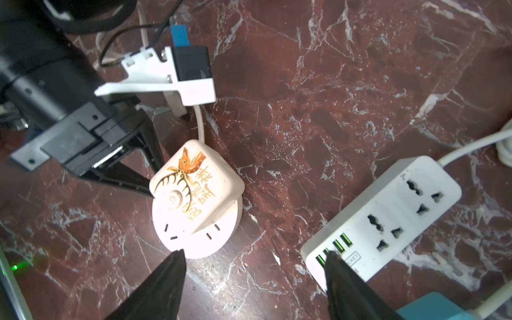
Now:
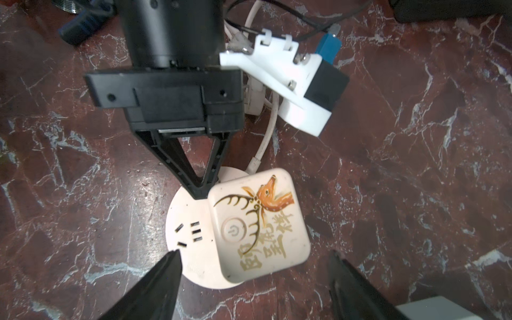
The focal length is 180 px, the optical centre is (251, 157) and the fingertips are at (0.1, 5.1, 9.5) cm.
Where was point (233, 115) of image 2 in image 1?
[117, 125]
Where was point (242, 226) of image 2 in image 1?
[176, 194]
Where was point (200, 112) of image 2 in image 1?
[92, 137]
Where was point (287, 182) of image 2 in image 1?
[196, 146]
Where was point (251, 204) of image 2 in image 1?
[177, 176]
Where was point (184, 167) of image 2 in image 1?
[139, 182]
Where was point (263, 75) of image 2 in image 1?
[136, 87]
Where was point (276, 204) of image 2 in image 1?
[194, 166]
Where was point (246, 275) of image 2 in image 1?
[194, 223]
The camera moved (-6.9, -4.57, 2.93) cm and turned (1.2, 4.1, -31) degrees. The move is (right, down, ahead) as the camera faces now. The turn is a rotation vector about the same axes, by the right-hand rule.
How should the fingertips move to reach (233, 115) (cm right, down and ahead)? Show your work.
Match in image 1: (117, 125)
Lens distortion: small
Corrected for the turn = (117, 125) rotated by (-1.2, -4.1, 31) degrees = (135, 56)
Shift in x = 135 - 233 = -98 px
Pixels from centre = 135 - 251 = -116 px
Depth = (focal length * move right - pixels from centre * move ahead) / shift = (180 * (-6.9) - (-116) * 2.93) / (-98) = (-1242 - (-339.88)) / (-98) = -902.12 / (-98) = 9.2 cm
Right of the camera = (x - centre x) * depth / focal length = (233 - 251) * 9.2 / 180 = -0.9 cm
Down from the camera = (y - centre y) * depth / focal length = (115 - 157) * 9.2 / 180 = -2.1 cm
From the fingertips = (right, down, depth) - fingertips = (-0.9, -2.1, 9.2) - (0.1, 5.1, 9.5) = (-1.0, -7.2, -0.3) cm
Would the fingertips close on that exact spot? no
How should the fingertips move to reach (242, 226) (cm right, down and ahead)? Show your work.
Match in image 1: (176, 194)
Lens distortion: small
Corrected for the turn = (176, 194) rotated by (-1.2, -4.1, 31) degrees = (151, 150)
Shift in x = 151 - 242 = -91 px
Pixels from centre = 151 - 251 = -100 px
Depth = (focal length * move right - pixels from centre * move ahead) / shift = (180 * (-6.9) - (-100) * 2.93) / (-91) = (-1242 - (-293)) / (-91) = -949 / (-91) = 10.4 cm
Right of the camera: about -0.6 cm
Down from the camera: about 3.7 cm
From the fingertips = (right, down, depth) - fingertips = (-0.6, 3.7, 10.4) - (0.1, 5.1, 9.5) = (-0.7, -1.4, 0.9) cm
Would the fingertips close on that exact spot? maybe
